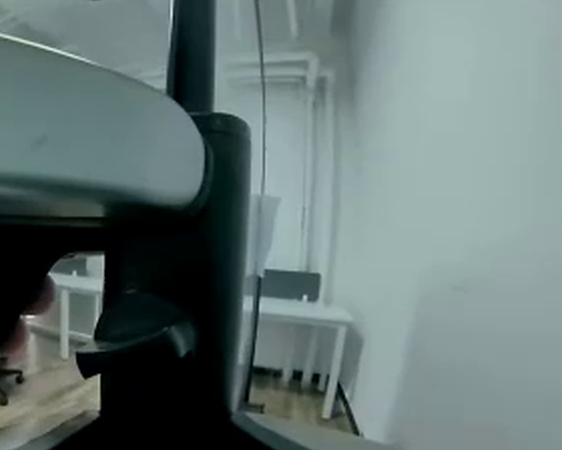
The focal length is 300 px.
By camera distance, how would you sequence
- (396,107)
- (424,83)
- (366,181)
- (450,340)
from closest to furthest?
(450,340) → (424,83) → (396,107) → (366,181)

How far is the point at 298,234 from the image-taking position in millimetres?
2896

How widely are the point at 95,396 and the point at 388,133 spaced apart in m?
2.720

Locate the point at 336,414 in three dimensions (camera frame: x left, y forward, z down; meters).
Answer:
(-0.486, 2.099, 1.379)

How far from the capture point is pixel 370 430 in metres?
1.602

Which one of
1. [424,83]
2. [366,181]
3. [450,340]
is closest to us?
[450,340]

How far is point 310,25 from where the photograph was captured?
2.904 m

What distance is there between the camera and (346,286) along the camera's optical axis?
2.784 metres

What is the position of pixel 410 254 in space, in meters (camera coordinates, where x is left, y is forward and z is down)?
(-0.653, 1.573, 0.135)

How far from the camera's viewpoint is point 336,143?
3007 mm

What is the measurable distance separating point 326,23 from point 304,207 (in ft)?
6.056

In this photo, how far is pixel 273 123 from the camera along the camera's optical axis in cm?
302.1

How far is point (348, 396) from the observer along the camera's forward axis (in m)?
2.243

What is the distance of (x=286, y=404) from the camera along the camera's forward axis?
2128mm

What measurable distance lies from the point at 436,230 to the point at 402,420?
32.77 inches

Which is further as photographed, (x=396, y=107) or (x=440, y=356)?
(x=396, y=107)

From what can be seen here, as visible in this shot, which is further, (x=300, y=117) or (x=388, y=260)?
(x=300, y=117)

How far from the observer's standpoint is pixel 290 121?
3.015 meters

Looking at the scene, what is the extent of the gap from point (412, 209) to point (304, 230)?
1384mm

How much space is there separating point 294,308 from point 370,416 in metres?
0.968

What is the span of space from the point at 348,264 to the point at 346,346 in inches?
28.07

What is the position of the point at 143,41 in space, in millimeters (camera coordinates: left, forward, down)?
(1380, 2920, -2113)
